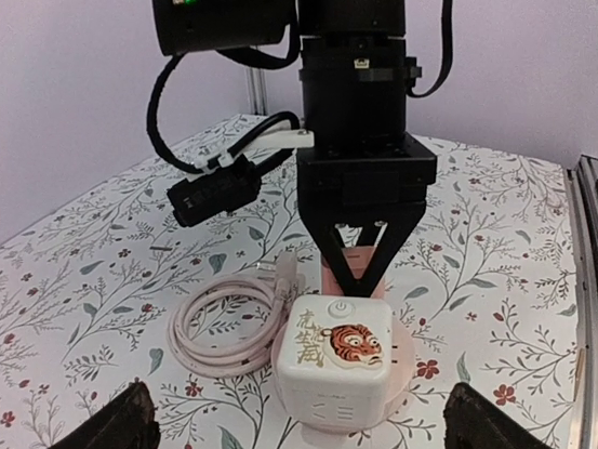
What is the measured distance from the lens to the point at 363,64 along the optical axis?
16.0 cm

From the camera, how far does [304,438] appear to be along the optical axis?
0.215 m

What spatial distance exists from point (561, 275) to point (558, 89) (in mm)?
409

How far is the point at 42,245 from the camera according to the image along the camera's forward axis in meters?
0.436

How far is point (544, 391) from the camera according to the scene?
214 mm

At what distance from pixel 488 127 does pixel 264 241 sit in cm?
50.2

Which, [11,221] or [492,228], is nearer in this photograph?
[492,228]

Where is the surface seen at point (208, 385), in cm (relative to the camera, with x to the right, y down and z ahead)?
(-6.9, 12.2, 25.6)

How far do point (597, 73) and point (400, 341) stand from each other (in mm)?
611

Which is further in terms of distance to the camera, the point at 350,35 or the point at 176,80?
the point at 176,80

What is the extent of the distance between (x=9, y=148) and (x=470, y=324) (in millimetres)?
629

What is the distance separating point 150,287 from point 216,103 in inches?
21.59

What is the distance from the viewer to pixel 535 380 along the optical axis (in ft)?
0.735

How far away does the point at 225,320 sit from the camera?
1.025 ft

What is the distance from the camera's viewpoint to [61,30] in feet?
1.450

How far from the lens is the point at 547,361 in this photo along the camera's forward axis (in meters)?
0.234

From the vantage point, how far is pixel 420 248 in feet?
1.231

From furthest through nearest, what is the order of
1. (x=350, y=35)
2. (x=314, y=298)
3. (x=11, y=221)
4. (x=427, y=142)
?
1. (x=427, y=142)
2. (x=11, y=221)
3. (x=314, y=298)
4. (x=350, y=35)

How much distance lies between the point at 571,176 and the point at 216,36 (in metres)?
0.639

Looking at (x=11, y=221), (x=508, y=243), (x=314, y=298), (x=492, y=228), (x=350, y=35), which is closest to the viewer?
(x=350, y=35)

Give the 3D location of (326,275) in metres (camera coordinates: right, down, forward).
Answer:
(0.017, 0.032, 0.228)

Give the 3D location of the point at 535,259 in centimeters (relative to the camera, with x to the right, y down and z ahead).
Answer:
(25.2, 3.8, 33.7)

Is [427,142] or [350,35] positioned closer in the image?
[350,35]
